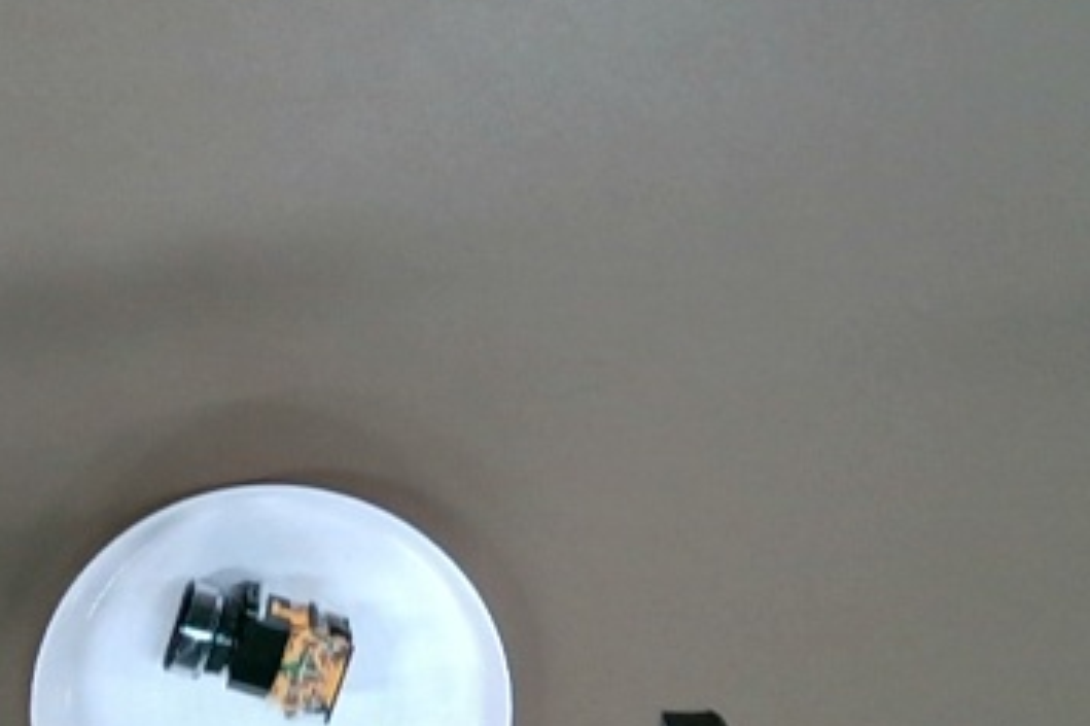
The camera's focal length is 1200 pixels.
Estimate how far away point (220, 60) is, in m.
0.438
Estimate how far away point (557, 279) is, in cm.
45.6
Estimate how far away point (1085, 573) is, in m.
0.483
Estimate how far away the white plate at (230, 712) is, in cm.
46.3
